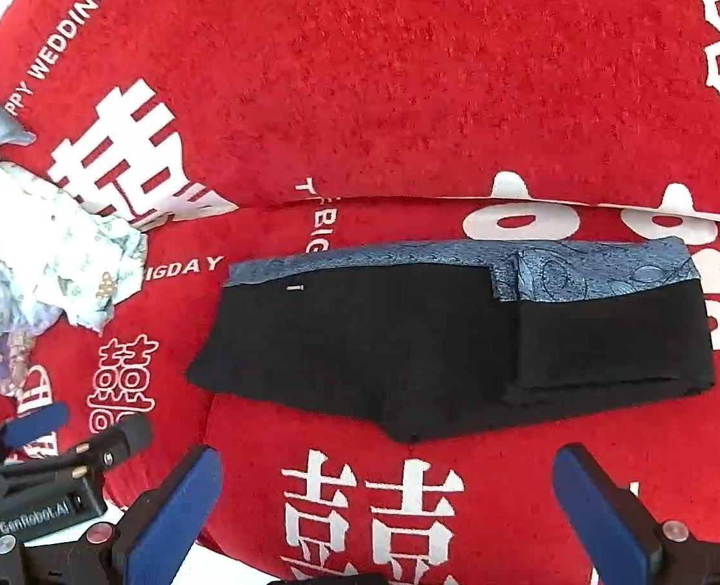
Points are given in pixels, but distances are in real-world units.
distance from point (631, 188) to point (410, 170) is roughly 248 millimeters
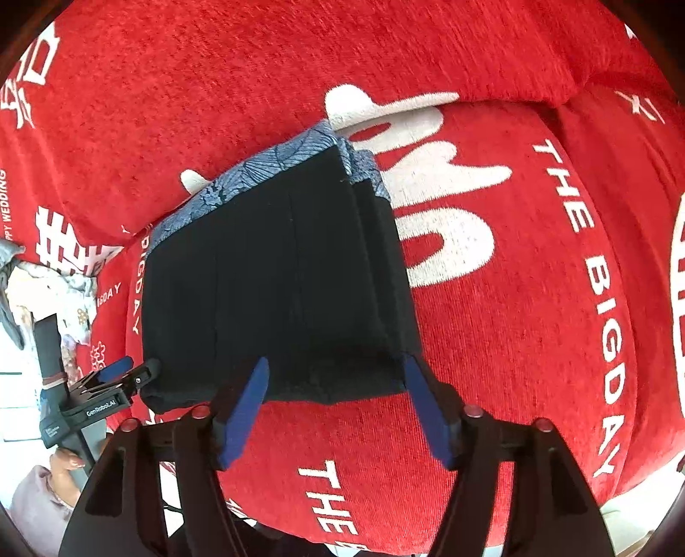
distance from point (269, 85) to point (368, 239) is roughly 173 millimeters
